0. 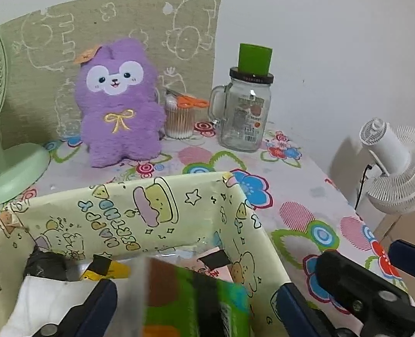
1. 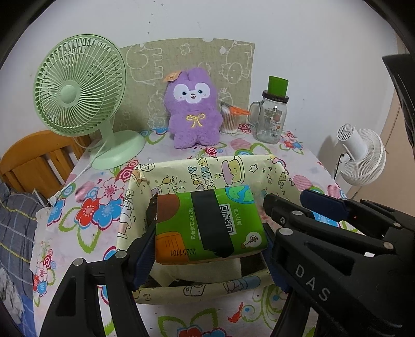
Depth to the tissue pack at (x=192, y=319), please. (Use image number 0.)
The depth of the tissue pack at (x=192, y=319) is 9.5 centimeters.
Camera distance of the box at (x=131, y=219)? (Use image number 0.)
Judging by eye, the box at (x=131, y=219) is 18.0 centimeters from the camera.
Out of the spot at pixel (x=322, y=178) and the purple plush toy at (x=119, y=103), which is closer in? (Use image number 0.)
Of the purple plush toy at (x=119, y=103) and the spot at pixel (x=322, y=178), the one nearer the lens is the purple plush toy at (x=119, y=103).
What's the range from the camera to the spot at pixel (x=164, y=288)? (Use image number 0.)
The spot at pixel (x=164, y=288) sits 9.8 centimeters from the camera.
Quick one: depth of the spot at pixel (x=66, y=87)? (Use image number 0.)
The distance from the camera to the spot at pixel (x=66, y=87) is 38.3 centimeters.
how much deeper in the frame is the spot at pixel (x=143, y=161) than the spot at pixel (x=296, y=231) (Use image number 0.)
Behind the spot at pixel (x=296, y=231), at a greater camera distance, sits the spot at pixel (x=143, y=161), by 9.5 centimeters.
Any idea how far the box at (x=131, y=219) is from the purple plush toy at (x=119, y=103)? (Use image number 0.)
Going straight from the box at (x=131, y=219) to the purple plush toy at (x=119, y=103) covers 21.5 centimeters.
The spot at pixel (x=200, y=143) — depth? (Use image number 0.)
From where the picture was taken, the spot at pixel (x=200, y=143) is about 42.6 centimeters away.
